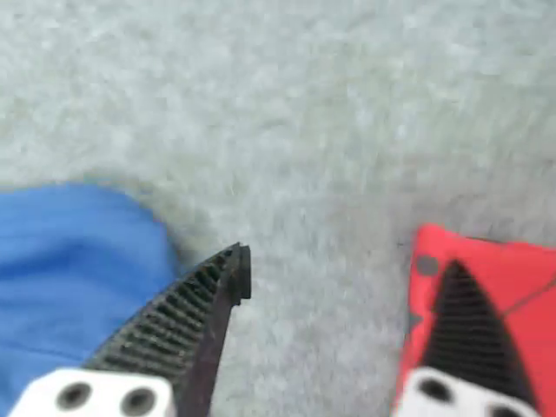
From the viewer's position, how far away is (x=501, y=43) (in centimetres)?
17.2

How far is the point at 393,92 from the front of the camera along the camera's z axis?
0.571ft

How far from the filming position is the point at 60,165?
0.179 meters

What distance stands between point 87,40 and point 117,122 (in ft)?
0.124

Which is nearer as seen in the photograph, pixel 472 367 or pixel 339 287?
pixel 472 367

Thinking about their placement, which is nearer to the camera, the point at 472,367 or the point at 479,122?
the point at 472,367

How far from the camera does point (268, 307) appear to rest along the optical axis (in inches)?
7.13

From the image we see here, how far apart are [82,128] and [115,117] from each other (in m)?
0.016

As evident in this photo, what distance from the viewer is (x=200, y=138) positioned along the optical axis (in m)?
0.177

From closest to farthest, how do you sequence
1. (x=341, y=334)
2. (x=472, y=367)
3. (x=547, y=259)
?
(x=472, y=367)
(x=547, y=259)
(x=341, y=334)

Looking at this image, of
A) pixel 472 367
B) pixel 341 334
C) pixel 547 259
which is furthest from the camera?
pixel 341 334

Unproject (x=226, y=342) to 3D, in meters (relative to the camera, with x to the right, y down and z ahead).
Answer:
(-0.021, 0.064, 0.183)

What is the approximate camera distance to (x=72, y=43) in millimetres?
175

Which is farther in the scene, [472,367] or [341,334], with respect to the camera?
[341,334]

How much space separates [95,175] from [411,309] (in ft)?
0.493

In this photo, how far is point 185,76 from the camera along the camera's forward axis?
175mm

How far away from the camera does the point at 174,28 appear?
0.571ft

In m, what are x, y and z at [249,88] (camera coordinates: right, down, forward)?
(-0.010, -0.052, 0.175)

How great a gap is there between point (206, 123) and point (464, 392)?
0.141m

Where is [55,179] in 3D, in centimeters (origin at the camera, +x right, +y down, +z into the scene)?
(-9.8, -1.1, 17.9)

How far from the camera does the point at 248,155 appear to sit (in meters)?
0.177

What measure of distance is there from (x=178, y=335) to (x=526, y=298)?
5.67 inches
